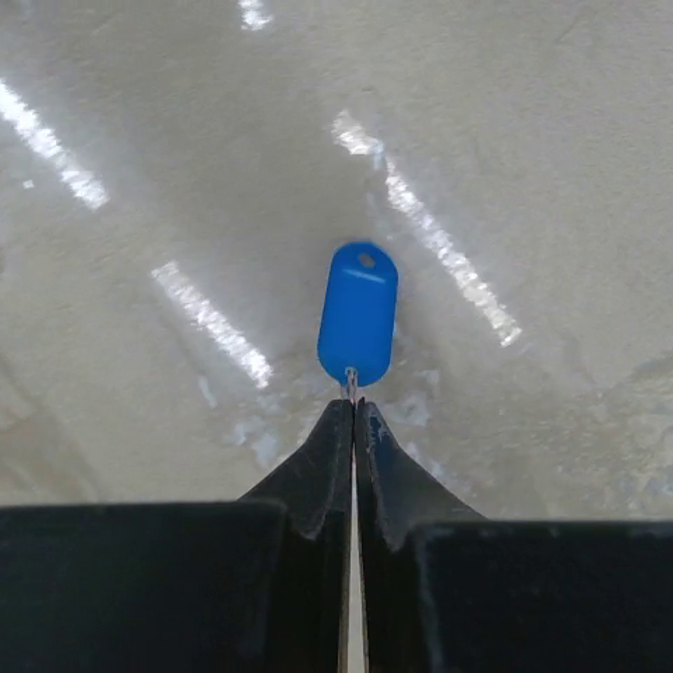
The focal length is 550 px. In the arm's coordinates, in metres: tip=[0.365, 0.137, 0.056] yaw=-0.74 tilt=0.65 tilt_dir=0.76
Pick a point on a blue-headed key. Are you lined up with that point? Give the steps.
Blue-headed key: at (362, 290)
Going straight down, the gripper lands at: (348, 366)
Gap right in the picture ≈ 0.003 m
Gap up in the picture ≈ 0.030 m
Picture right, in the arm's axes = (cos(yaw), sin(yaw)) = (cos(-0.74), sin(-0.74)) = (0.738, -0.674)
Picture up, in the arm's axes = (-sin(yaw), cos(yaw)) = (0.674, 0.738)
Move = gap right × picture right + gap up × picture up = 0.003 × (0.738, -0.674) + 0.030 × (0.674, 0.738) = (0.022, 0.020) m
New position = tip + move = (0.365, 0.137) + (0.022, 0.020) = (0.387, 0.157) m
Distance to move = √(0.022² + 0.020²) = 0.030 m
Lined up (within 0.02 m)? 0.030 ≥ 0.02, so no
